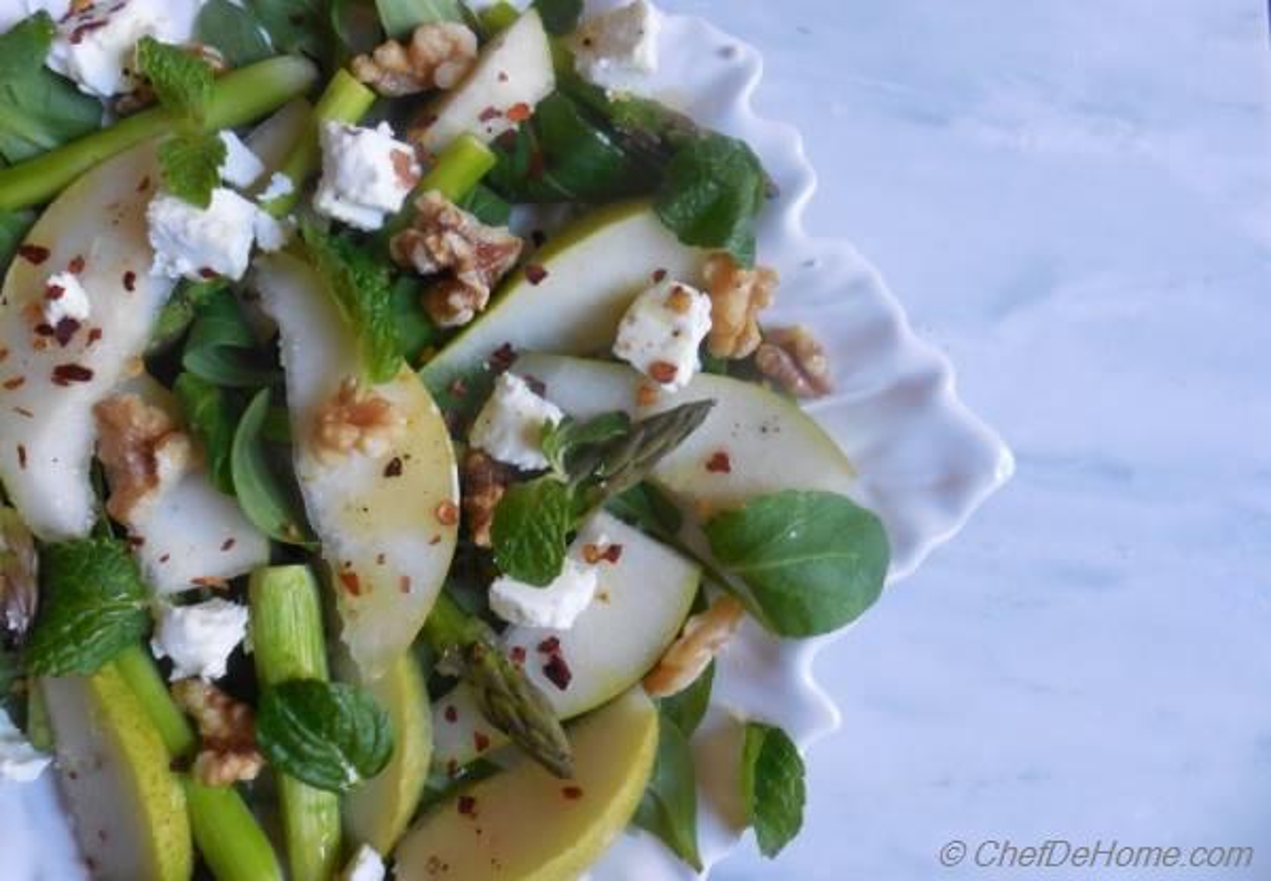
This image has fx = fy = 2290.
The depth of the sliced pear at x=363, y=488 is 447 mm.
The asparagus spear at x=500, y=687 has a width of 11 mm.
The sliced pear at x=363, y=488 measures 30 mm across.
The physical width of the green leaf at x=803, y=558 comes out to 30 mm.
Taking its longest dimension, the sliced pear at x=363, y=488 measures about 78 mm.
